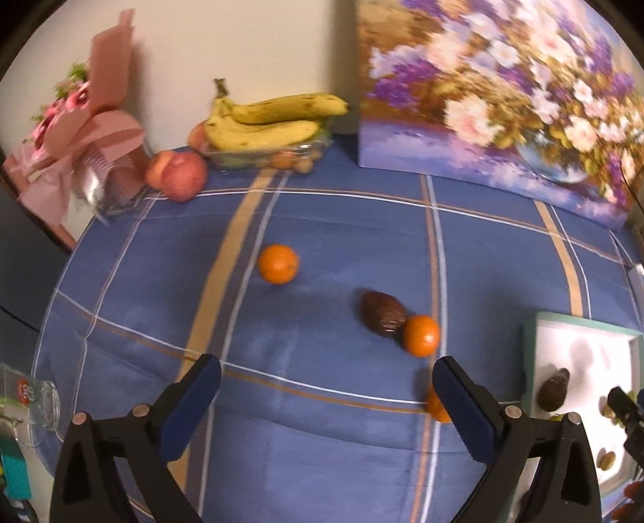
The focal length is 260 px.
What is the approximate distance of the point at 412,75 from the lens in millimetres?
238

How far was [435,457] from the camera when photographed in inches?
5.95

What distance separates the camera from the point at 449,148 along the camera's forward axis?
295 millimetres

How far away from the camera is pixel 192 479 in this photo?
148 mm

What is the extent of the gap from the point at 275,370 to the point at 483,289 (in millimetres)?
222

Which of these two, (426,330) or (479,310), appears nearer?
(426,330)

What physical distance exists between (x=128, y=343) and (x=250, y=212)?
0.740 ft

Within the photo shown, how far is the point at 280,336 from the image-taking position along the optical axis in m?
0.224

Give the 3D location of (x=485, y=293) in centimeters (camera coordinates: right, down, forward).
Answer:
(17.0, 3.1, 22.5)

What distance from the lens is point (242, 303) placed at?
0.243m

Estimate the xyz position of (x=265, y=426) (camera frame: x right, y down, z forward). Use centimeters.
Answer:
(-4.8, 13.8, 18.0)

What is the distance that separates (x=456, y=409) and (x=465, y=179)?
34.0 centimetres

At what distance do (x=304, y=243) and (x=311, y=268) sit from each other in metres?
0.034

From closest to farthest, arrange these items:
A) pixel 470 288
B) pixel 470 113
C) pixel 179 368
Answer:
pixel 179 368
pixel 470 288
pixel 470 113

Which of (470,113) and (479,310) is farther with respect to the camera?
(470,113)

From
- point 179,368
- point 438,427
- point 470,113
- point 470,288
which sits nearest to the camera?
point 438,427

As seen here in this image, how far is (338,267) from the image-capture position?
0.841ft

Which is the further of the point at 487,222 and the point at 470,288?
the point at 487,222

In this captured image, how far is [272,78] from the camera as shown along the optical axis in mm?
330

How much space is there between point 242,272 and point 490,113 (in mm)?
369

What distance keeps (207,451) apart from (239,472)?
3.5 cm

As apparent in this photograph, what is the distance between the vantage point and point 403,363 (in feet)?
0.659

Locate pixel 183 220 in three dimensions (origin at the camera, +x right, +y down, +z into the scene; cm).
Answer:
(-19.8, -6.2, 32.3)
